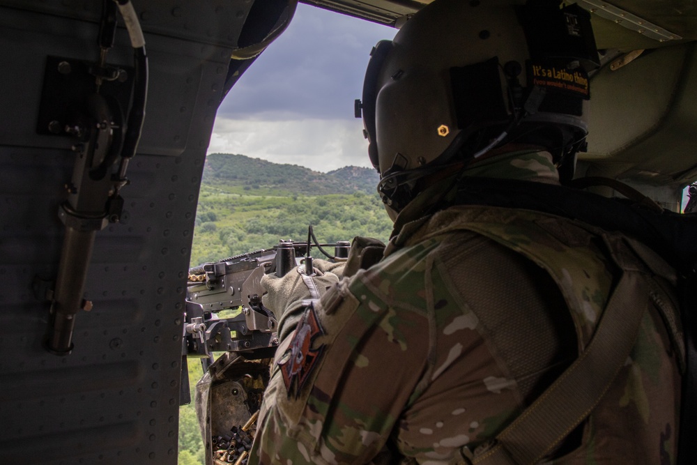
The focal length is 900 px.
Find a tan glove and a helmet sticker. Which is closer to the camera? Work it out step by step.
Tan glove: pixel (295, 288), depth ≈ 154.3 cm
Helmet sticker: pixel (560, 79), depth ≈ 128.8 cm
Compare the depths: 128.8 < 154.3
Answer: helmet sticker
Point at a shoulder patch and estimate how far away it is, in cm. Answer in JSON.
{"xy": [301, 353], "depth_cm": 119.2}
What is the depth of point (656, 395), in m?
1.094
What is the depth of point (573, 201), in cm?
117.5
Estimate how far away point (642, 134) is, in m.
2.034
